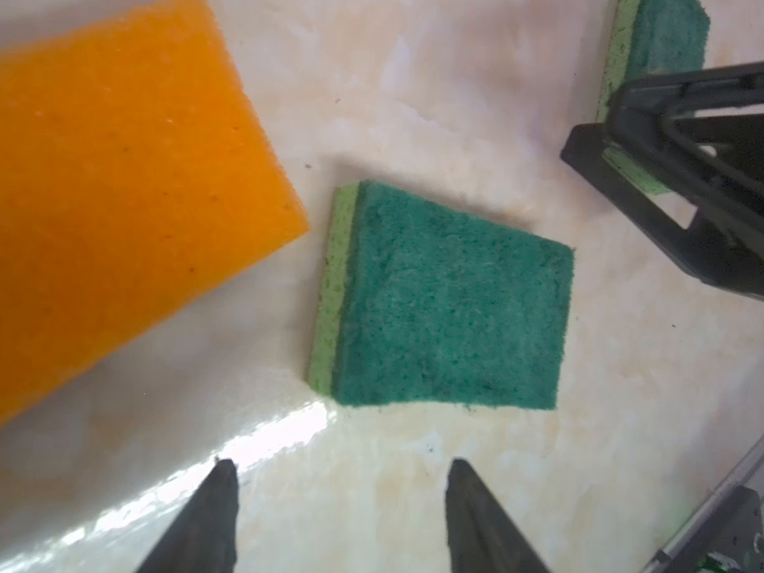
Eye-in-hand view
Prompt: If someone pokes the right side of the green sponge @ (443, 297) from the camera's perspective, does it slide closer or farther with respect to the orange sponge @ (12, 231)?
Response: closer

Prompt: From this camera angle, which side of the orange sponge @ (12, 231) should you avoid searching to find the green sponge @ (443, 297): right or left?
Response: left

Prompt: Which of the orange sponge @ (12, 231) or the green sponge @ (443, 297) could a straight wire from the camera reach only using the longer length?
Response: the green sponge

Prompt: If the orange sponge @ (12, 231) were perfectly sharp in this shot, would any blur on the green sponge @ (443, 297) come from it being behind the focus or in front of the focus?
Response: behind the focus

